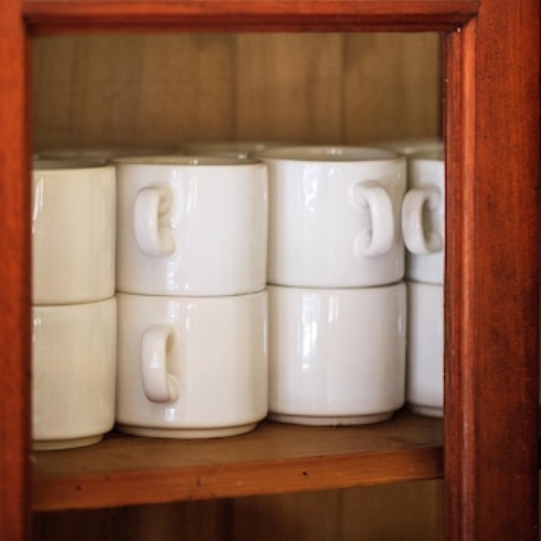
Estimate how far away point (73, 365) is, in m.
1.12
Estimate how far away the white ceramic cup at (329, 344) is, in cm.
117.7
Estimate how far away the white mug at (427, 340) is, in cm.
116.1
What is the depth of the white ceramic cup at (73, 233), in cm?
112.5
